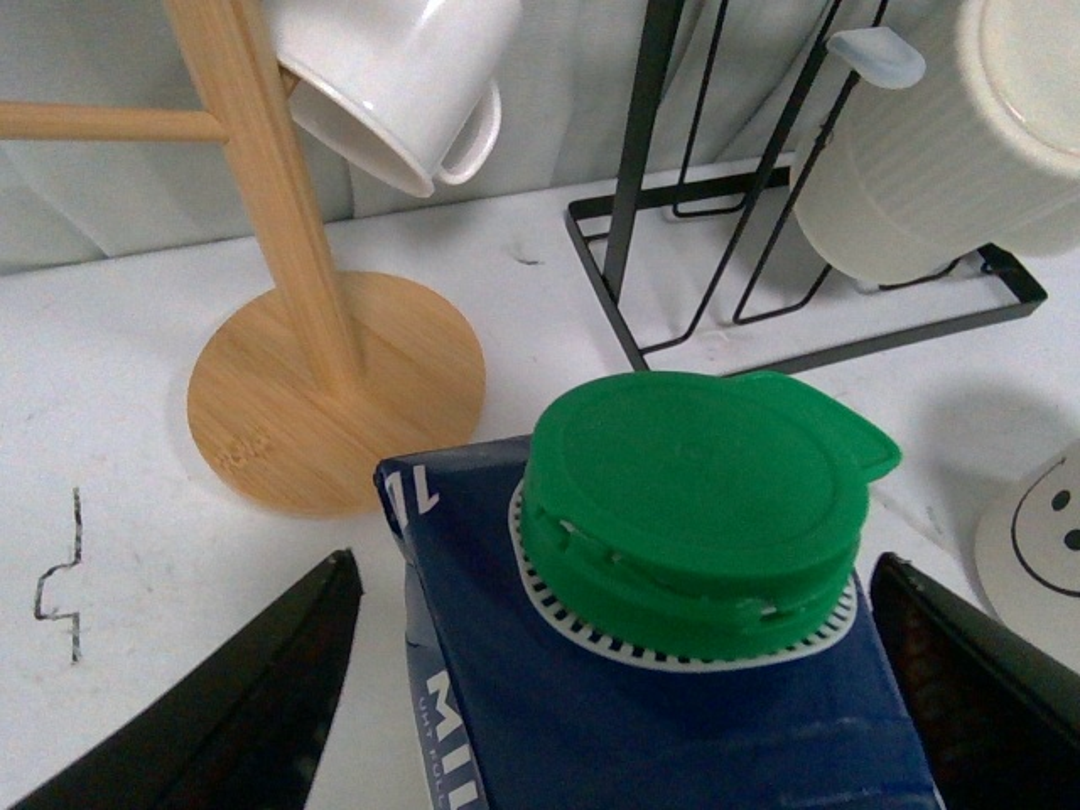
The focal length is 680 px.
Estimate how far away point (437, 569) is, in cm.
7.0
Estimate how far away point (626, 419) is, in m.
0.068
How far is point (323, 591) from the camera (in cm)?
8.5
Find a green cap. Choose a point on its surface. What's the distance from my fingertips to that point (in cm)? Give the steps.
Where the fingertips would meet: at (598, 557), depth ≈ 10.2 cm
Green cap: at (701, 507), depth ≈ 6.0 cm
Forward = object depth − fingertip depth = 6.0 − 10.2 = -4.2 cm
Right of the fingertips ≈ 0.5 cm
Down from the fingertips ≈ -1.3 cm
Distance = √(forward² + right² + down²) = √((-4.2)² + 0.5² + (-1.3)²) = 4.4 cm
